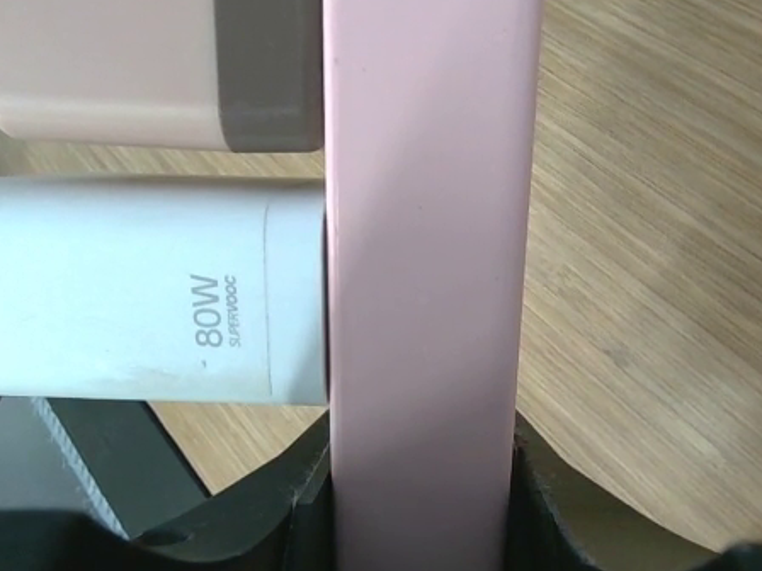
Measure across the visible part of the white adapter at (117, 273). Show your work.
True size ≈ 3.4 cm
Edge pixels: (115, 399), (119, 180)
Apparent size = √((119 - 115)² + (399 - 180)²) = 219 px
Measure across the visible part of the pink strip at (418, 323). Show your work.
True size ≈ 2.7 cm
Edge pixels: (330, 323), (519, 323)
Apparent size = 519 - 330 = 189 px
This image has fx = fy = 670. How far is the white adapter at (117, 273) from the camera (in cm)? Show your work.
Distance = focal length × true size / apparent size = 670 × 3.4 / 219 = 10.4 cm
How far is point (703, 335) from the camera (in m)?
0.210
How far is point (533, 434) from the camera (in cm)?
12.0
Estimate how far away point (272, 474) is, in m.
0.098
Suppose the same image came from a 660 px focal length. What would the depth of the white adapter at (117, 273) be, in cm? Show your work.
Distance = focal length × true size / apparent size = 660 × 3.4 / 219 = 10.2 cm
